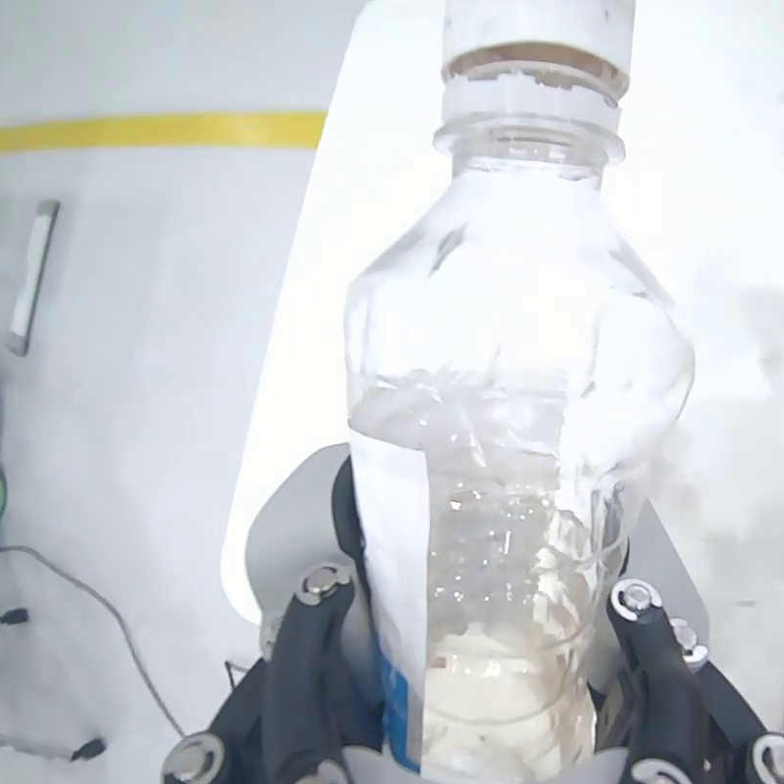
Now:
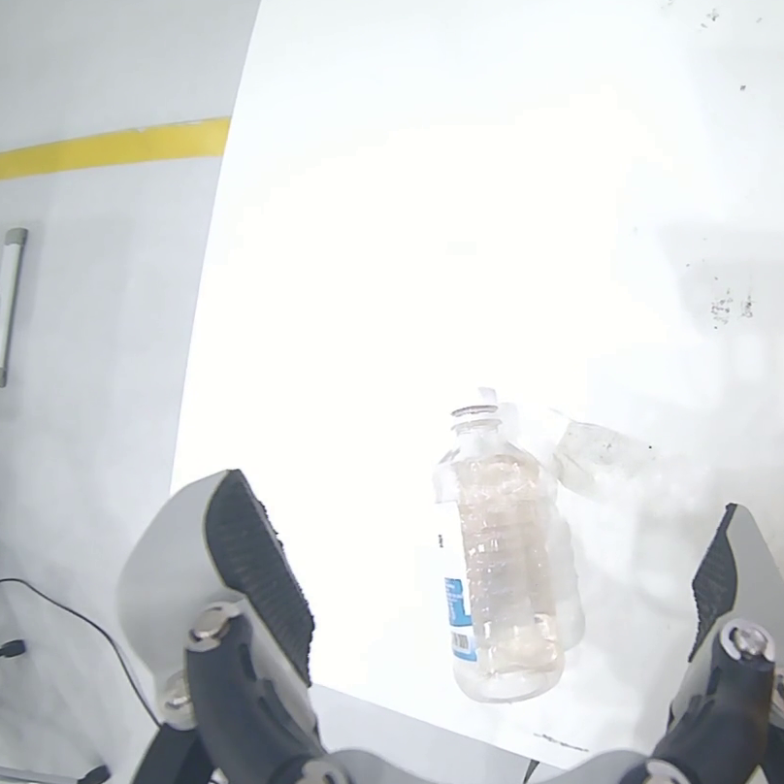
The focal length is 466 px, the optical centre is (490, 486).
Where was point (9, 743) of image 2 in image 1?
[4, 710]
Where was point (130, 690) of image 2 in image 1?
[133, 667]
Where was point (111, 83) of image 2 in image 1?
[156, 63]
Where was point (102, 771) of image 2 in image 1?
[97, 744]
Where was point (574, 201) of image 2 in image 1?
[653, 249]
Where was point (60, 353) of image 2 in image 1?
[86, 327]
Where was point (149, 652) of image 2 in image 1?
moved
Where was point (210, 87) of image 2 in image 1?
[257, 77]
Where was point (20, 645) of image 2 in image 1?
[23, 614]
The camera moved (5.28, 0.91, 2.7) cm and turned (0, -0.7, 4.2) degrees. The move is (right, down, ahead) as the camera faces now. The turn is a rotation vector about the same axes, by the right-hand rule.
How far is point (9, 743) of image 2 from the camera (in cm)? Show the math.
Match in image 1: (4, 710)
Lens distortion: too large to triangulate
Depth: about 129.4 cm
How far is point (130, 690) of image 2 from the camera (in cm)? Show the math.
Match in image 1: (133, 667)
Lens distortion: too large to triangulate
Depth: about 116.7 cm
